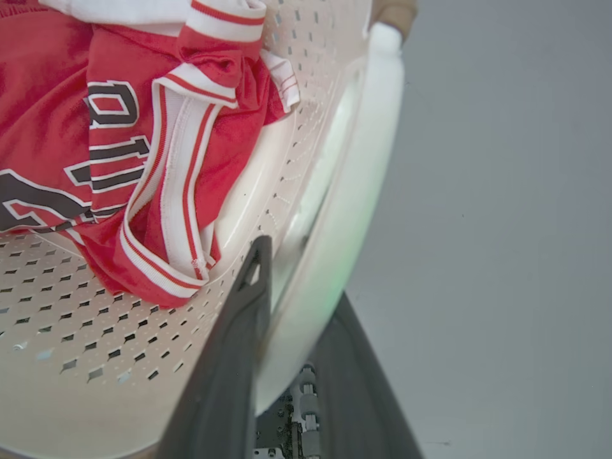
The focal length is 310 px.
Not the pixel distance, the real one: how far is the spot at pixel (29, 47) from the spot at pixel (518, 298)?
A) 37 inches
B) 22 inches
B)
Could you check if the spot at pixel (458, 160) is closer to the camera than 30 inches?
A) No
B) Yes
B)
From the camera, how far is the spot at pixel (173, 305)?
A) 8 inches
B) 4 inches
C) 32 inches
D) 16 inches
A)
